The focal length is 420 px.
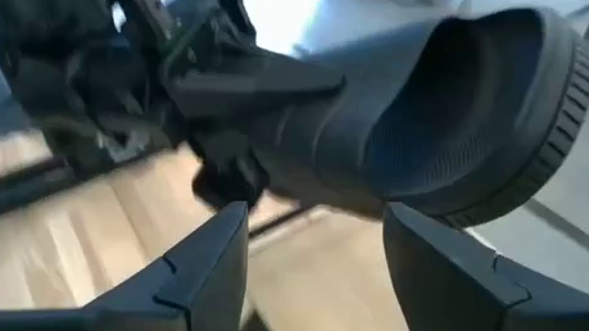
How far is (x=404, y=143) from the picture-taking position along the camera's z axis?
0.605 feet

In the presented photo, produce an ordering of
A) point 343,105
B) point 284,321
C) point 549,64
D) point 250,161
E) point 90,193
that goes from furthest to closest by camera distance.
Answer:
point 90,193
point 284,321
point 250,161
point 343,105
point 549,64

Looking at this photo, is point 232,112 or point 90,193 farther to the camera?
point 90,193

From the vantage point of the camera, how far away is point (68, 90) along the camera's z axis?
23.5 cm

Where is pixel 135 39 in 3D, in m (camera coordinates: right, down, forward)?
(-0.077, -0.061, 0.200)

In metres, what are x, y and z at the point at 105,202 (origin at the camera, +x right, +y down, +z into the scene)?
(-0.282, 0.054, 0.626)

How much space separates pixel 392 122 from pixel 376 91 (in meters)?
0.017

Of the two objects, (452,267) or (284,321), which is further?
(284,321)

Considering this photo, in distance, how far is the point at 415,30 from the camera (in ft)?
0.605

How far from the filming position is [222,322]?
0.262ft

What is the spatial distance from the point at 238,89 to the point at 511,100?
11.4 cm

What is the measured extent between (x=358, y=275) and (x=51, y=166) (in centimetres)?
53.4

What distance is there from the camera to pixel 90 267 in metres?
0.545

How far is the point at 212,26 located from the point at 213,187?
3.71 inches

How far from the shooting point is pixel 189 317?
0.062 m

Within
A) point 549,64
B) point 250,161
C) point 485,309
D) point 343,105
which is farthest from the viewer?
point 250,161

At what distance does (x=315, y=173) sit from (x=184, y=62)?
0.265 feet

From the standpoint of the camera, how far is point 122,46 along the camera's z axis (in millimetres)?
216

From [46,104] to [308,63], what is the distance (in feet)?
0.548

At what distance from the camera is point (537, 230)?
176.2 cm

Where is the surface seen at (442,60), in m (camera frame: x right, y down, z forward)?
(0.067, -0.047, 0.190)

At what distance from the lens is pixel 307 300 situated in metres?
0.364
